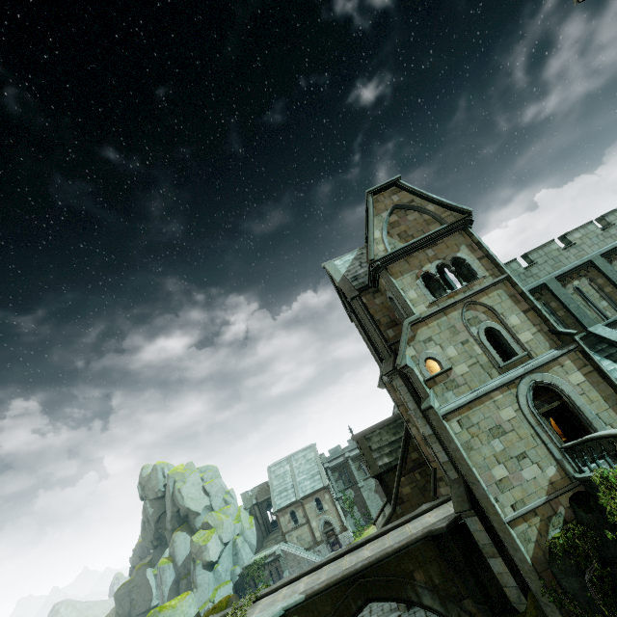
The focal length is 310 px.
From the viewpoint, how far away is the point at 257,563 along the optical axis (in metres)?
39.9

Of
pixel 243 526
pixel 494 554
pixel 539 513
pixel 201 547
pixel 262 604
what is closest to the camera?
pixel 539 513

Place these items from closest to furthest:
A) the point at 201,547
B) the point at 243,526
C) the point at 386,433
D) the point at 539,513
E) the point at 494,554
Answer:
the point at 539,513, the point at 494,554, the point at 386,433, the point at 201,547, the point at 243,526

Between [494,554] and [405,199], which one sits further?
[405,199]

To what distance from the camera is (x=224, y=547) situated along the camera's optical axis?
1666 inches

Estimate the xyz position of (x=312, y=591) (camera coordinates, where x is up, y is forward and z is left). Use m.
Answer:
(-13.33, 14.53, -0.20)

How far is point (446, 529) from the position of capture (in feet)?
46.8

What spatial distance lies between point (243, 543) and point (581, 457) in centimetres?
4649

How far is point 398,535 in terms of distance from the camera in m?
16.7

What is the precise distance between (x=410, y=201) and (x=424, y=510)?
18496 millimetres

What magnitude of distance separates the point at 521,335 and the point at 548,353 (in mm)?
1328

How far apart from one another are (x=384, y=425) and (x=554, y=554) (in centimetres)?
1453

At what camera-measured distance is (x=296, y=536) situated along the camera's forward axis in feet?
140

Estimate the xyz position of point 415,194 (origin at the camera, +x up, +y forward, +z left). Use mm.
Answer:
(7088, 19141, -6669)

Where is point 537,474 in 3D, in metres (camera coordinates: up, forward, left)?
(-7.03, 13.05, -9.68)

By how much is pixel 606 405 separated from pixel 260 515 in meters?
49.3

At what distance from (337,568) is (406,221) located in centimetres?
1993

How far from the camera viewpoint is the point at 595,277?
18.5 meters

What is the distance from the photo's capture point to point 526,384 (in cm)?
1438

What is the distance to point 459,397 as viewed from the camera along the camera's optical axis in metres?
14.8

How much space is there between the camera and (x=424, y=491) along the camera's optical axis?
72.3ft

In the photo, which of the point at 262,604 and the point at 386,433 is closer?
the point at 262,604

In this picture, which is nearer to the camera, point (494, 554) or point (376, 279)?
point (494, 554)
